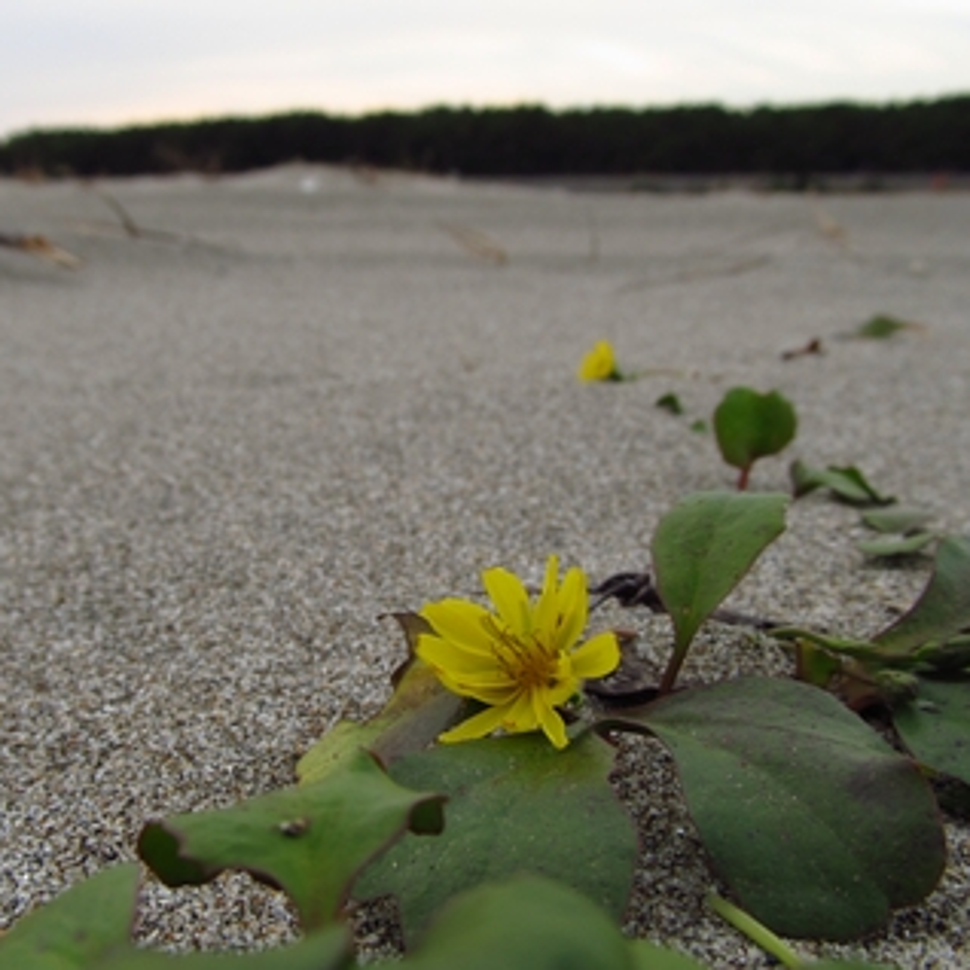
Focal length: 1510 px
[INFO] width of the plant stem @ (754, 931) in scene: 0.2 cm
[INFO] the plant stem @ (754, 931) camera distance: 20.5 cm
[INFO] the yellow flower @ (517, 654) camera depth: 23.0 cm
